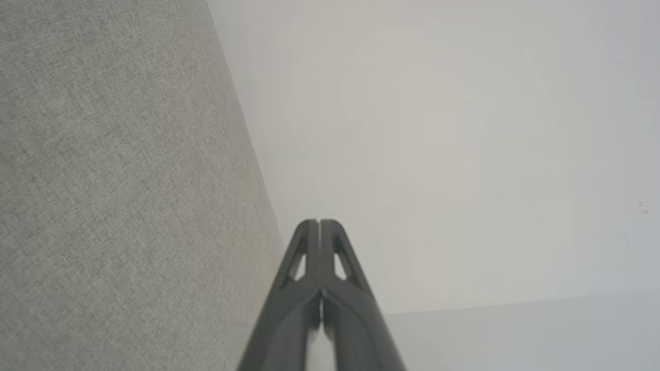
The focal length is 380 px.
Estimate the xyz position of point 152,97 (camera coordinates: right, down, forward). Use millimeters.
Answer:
(-112, -55, 230)

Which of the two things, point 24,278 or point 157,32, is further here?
point 157,32

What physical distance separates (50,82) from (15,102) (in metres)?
0.020

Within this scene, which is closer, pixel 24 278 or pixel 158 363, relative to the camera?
pixel 24 278

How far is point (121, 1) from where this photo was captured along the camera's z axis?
0.703 feet

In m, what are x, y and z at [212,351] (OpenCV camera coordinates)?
(-0.080, 0.112, 0.256)

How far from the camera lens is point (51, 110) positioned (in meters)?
0.161

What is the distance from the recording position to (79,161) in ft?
0.569

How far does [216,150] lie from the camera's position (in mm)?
300

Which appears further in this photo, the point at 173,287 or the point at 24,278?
the point at 173,287

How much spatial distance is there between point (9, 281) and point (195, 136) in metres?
0.154

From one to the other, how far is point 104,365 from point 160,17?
0.716 feet

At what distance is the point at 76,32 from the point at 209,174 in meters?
0.130

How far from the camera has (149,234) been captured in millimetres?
213

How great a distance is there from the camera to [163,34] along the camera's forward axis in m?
0.255

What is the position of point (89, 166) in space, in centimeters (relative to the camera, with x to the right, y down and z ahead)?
(-11.7, -0.9, 17.9)

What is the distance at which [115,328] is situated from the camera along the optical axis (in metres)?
0.186

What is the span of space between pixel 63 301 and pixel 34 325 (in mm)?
15

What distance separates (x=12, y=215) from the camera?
0.468 feet

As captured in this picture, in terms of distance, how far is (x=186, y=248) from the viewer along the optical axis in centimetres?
24.4

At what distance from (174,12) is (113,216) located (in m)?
0.171
